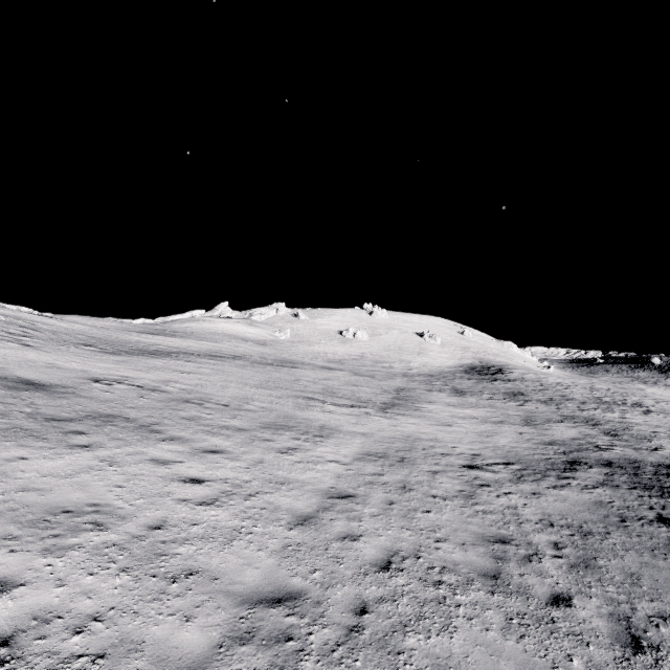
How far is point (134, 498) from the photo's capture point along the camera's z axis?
24.1 feet

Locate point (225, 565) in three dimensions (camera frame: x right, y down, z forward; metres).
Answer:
(-1.95, 4.10, 5.96)

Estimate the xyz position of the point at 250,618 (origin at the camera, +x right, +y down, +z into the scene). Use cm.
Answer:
(-126, 422, 499)

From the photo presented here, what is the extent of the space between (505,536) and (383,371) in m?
49.3

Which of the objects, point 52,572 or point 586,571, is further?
point 586,571

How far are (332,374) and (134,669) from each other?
33394 mm

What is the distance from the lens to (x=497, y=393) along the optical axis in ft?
132

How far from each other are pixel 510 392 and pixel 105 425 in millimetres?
42560

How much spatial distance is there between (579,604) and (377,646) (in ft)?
14.1

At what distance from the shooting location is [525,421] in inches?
982

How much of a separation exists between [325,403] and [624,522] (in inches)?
566

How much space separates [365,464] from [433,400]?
19528 millimetres

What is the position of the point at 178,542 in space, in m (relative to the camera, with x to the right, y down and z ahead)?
(-2.93, 3.90, 6.28)

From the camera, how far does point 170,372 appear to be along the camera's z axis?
20.3 m

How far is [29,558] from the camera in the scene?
5.24 meters

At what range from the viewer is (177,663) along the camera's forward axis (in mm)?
4156

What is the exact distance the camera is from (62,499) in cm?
679

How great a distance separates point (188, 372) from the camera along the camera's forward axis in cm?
2147

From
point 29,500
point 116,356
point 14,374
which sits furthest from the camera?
point 116,356

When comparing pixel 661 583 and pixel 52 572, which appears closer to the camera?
pixel 52 572

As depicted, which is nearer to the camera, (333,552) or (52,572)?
(52,572)

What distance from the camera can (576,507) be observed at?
1077 cm

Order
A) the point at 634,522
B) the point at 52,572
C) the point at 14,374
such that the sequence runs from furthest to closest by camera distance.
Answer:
the point at 14,374 → the point at 634,522 → the point at 52,572
